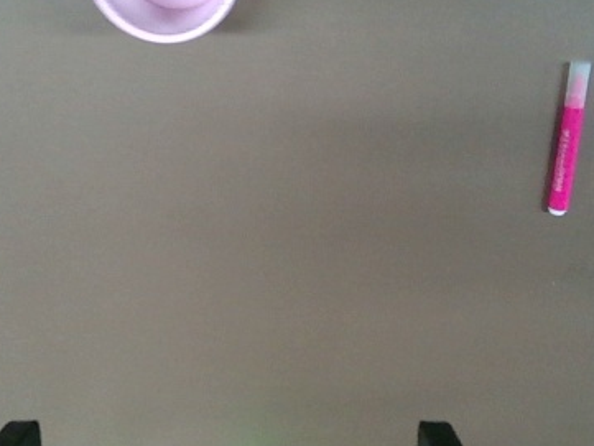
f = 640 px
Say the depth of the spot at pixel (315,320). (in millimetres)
Approx. 594 millimetres
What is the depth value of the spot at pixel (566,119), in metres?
Approx. 0.524 metres
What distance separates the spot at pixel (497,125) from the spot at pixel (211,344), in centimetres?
Approx. 31.9 centimetres
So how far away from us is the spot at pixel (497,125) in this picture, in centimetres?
Approx. 52.5 centimetres
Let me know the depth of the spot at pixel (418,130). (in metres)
Approx. 0.520 metres
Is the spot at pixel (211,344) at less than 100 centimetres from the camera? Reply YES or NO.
YES
